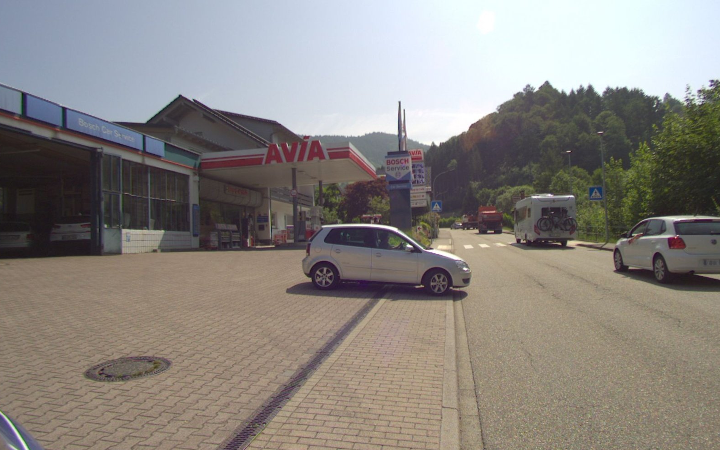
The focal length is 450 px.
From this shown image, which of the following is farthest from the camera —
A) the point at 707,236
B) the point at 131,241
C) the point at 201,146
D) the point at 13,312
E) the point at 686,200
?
the point at 201,146

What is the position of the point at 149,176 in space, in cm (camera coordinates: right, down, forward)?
(-903, -203, 1988)

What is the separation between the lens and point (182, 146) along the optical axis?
2490 cm

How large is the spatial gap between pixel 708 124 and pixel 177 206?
24009 millimetres

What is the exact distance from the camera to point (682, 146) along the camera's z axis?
1774 centimetres

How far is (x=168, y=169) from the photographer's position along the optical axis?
832 inches

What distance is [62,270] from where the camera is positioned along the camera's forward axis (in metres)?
11.3

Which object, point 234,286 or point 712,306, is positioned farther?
point 234,286

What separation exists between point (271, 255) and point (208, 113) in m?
17.4

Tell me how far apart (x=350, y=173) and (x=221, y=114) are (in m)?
13.0

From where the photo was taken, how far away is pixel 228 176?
83.7ft

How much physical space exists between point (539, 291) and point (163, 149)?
17.2m

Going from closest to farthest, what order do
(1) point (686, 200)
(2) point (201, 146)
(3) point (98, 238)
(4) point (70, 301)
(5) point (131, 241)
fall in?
(4) point (70, 301), (3) point (98, 238), (5) point (131, 241), (1) point (686, 200), (2) point (201, 146)

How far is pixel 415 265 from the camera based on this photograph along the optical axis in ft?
31.8

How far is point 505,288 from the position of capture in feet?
33.8

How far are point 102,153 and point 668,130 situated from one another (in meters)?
23.5

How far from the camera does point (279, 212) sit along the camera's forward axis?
3617 cm

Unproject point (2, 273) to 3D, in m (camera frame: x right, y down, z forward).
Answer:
(-7.79, 1.02, 10.31)

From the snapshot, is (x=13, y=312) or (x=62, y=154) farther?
(x=62, y=154)

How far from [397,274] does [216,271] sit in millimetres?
5419

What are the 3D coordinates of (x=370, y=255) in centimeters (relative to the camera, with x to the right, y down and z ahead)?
(23, 63, 977)

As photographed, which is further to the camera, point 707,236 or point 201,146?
point 201,146

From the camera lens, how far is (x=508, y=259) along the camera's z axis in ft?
58.7
